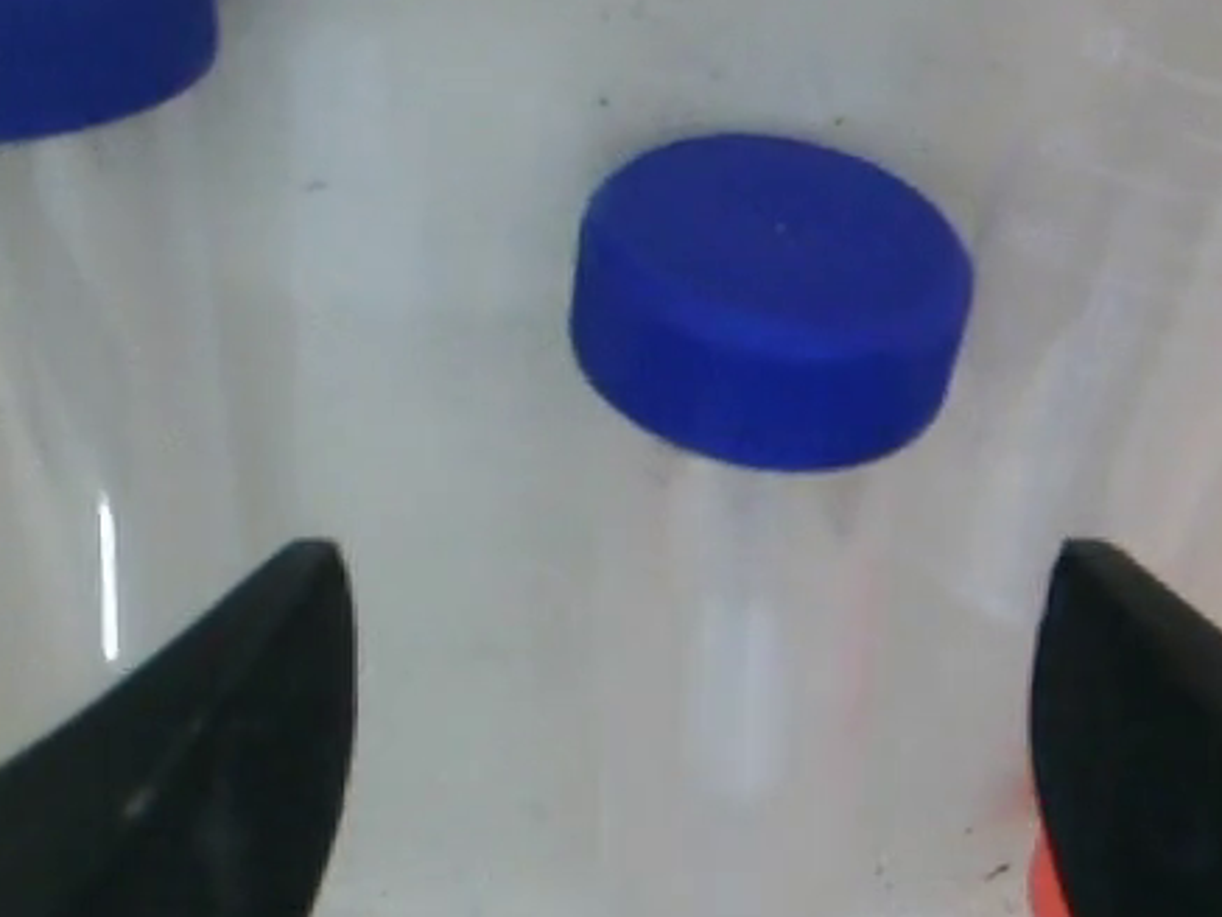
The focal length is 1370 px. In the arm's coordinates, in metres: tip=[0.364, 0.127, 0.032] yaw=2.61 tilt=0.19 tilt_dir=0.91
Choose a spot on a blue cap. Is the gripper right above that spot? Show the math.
Blue cap: at (767, 286)
Going straight down, the gripper lands at: (712, 425)
Error right in the image: about 0.005 m
Error up in the image: about 0.031 m
Image right, in the arm's axes = (cos(yaw), sin(yaw)) = (cos(2.61), sin(2.61)) = (-0.862, 0.507)
Image up, in the arm's axes = (-sin(yaw), cos(yaw)) = (-0.507, -0.862)
Move = error right * image right + error up * image up = 0.005 * (-0.862, 0.507) + 0.031 * (-0.507, -0.862) = (-0.020, -0.024) m
Goal = tip + move = (0.364, 0.127) + (-0.020, -0.024) = (0.344, 0.103) m
Distance to move = sqrt((-0.020)^2 + (-0.024)^2) = 0.031 m
Lined up (within 0.02 m)? 0.031 >= 0.02, so no
